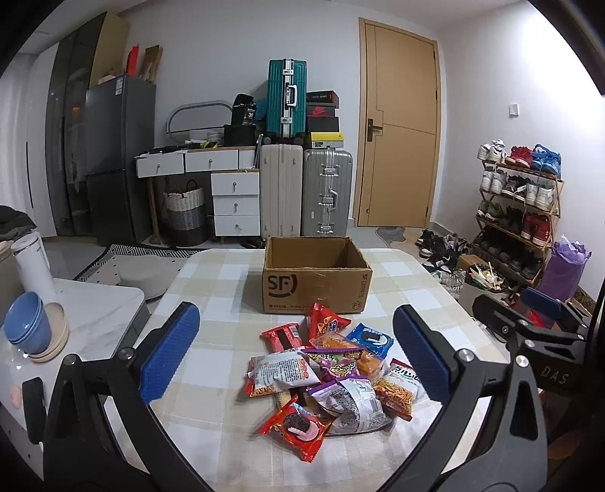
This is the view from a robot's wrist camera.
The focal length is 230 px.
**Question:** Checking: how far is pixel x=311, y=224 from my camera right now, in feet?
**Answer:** 6.9

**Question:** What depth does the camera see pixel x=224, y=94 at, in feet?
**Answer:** 6.9

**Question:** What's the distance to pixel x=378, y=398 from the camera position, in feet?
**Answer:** 0.9

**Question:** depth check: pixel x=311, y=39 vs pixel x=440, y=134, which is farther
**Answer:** pixel x=440, y=134

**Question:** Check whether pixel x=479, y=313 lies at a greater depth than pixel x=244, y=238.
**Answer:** no

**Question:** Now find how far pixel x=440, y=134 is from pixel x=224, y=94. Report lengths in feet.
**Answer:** 9.3

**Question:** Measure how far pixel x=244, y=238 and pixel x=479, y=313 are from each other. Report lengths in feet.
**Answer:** 7.2

